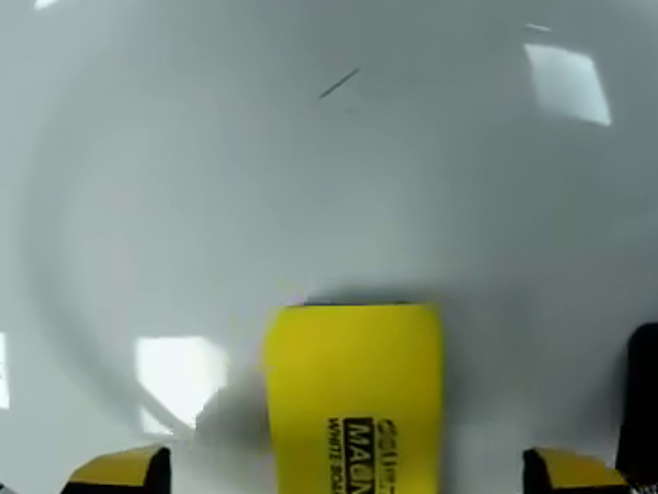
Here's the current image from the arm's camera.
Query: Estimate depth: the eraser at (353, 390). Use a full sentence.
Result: The camera sees the eraser at (353, 390) at a depth of 10.2cm.
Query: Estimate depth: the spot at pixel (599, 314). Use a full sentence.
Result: The camera sees the spot at pixel (599, 314) at a depth of 12.4cm.
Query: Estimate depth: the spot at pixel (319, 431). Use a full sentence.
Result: The camera sees the spot at pixel (319, 431) at a depth of 10.0cm.
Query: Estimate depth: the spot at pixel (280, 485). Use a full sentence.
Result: The camera sees the spot at pixel (280, 485) at a depth of 9.9cm.
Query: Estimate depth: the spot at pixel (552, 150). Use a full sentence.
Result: The camera sees the spot at pixel (552, 150) at a depth of 13.6cm.
